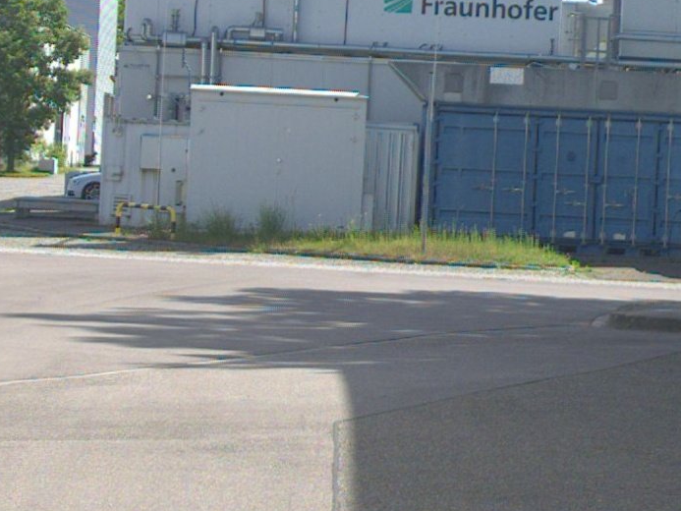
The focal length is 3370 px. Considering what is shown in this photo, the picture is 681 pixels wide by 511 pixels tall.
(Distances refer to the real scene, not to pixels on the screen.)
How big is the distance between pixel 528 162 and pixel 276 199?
455 cm

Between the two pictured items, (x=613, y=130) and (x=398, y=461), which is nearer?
(x=398, y=461)

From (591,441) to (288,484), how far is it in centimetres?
324

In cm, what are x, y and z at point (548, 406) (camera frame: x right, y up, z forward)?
(132, -95, 2124)

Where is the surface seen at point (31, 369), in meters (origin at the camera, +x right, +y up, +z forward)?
(-2.19, -0.80, 23.93)

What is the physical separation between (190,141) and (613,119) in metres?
8.35

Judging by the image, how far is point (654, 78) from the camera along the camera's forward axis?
196 ft

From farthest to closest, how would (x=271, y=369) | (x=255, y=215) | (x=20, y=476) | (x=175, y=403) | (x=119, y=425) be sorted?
(x=255, y=215)
(x=271, y=369)
(x=175, y=403)
(x=119, y=425)
(x=20, y=476)

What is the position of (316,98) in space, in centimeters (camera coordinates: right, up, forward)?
(-41, 273, 5911)

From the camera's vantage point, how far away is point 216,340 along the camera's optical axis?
92.2 ft

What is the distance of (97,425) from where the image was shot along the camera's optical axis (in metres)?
19.5

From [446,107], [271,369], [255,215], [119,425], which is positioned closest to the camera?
[119,425]

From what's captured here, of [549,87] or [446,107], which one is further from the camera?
[446,107]

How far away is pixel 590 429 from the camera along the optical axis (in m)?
19.4

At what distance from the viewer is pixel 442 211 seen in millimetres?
62126

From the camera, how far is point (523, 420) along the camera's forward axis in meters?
20.0

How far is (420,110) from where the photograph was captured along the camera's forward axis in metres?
65.6

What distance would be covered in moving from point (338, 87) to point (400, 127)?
3263 millimetres

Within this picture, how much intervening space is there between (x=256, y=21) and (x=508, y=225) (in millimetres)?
8752

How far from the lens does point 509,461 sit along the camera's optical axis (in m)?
17.3

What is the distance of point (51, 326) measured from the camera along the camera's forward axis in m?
28.4

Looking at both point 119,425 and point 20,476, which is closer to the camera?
point 20,476

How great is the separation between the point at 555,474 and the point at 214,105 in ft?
161
